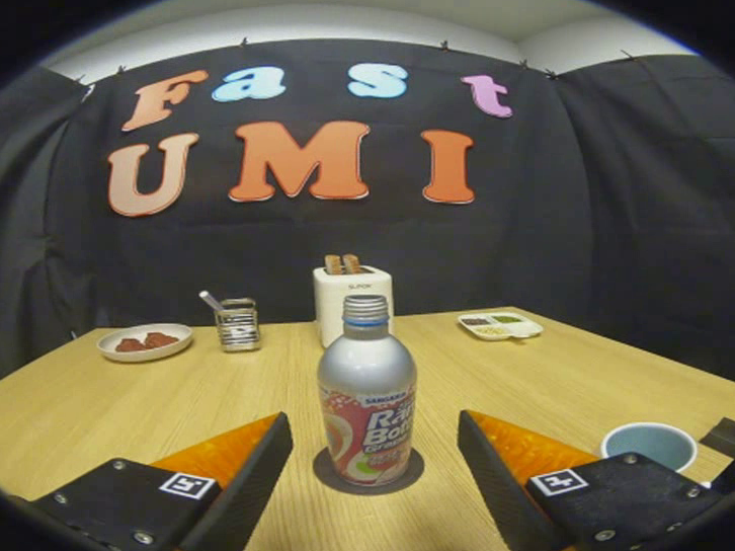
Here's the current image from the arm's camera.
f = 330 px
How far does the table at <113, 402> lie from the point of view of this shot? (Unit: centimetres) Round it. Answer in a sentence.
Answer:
Measured from the camera, the table at <113, 402> is 32 centimetres away.
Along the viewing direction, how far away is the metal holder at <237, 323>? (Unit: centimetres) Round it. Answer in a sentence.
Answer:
The metal holder at <237, 323> lies at roughly 51 centimetres from the camera.
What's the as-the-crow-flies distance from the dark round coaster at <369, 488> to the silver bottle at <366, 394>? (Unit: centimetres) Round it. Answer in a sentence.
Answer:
The segment joining the dark round coaster at <369, 488> and the silver bottle at <366, 394> has a length of 10 centimetres.
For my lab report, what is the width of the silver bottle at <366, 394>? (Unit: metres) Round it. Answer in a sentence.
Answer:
The true width of the silver bottle at <366, 394> is 0.06 metres.
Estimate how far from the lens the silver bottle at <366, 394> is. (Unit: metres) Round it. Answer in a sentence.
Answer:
The distance between the lens and the silver bottle at <366, 394> is 0.18 metres.
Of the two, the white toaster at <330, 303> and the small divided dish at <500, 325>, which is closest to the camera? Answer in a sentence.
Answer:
Of the small divided dish at <500, 325> and the white toaster at <330, 303>, the one nearer the lens is the white toaster.
